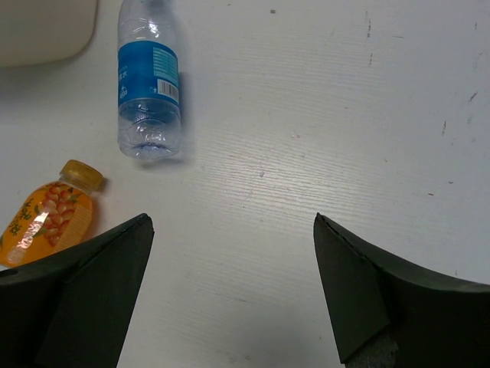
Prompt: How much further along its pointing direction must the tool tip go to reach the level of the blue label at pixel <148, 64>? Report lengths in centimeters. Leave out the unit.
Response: 20.0

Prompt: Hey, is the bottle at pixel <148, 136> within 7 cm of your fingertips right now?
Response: No.

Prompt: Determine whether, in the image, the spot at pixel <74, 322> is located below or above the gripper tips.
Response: Below.

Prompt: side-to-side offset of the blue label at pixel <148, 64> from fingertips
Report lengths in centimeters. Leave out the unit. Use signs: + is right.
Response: -9.1

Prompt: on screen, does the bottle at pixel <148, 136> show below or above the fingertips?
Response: Above.

